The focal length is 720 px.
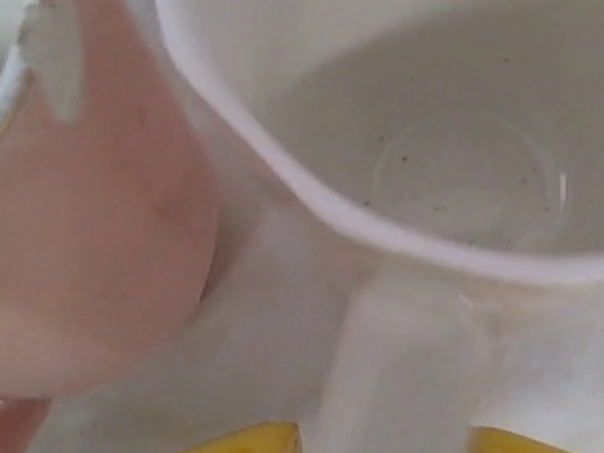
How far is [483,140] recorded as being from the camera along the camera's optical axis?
0.523 feet

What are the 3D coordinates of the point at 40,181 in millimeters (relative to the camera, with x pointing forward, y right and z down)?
(82, -29, -5)

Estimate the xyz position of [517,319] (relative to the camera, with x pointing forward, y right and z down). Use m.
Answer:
(0.168, 0.052, 0.022)

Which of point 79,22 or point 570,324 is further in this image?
point 570,324

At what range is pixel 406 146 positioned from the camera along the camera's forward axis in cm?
16.3

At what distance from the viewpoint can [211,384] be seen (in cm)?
17.5

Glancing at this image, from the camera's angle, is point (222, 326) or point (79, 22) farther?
point (222, 326)

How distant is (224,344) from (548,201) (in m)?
0.083

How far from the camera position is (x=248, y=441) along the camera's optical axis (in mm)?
86

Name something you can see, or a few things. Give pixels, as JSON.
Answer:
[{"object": "pink mug", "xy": [77, 248]}]

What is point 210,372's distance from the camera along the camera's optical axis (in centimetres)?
17.5

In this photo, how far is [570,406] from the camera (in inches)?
6.35

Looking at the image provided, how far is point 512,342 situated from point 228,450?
102mm

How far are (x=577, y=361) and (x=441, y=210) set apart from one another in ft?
0.160

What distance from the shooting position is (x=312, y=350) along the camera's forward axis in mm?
173

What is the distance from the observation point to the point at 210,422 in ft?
0.565
